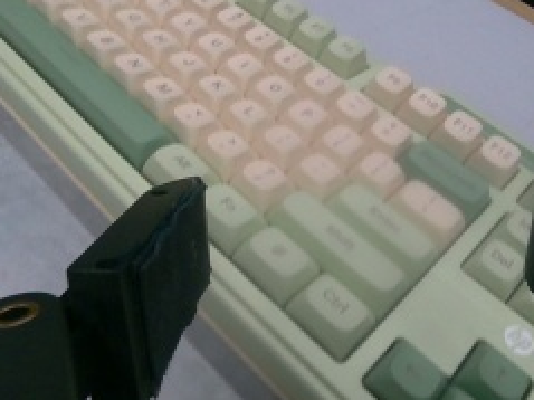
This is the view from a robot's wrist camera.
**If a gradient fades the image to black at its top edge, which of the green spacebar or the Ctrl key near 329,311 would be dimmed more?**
The green spacebar

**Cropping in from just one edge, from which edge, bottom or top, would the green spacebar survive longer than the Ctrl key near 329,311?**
Bottom

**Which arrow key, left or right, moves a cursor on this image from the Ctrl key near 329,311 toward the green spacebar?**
Left

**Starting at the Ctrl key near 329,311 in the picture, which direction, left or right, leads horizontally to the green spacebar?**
Left

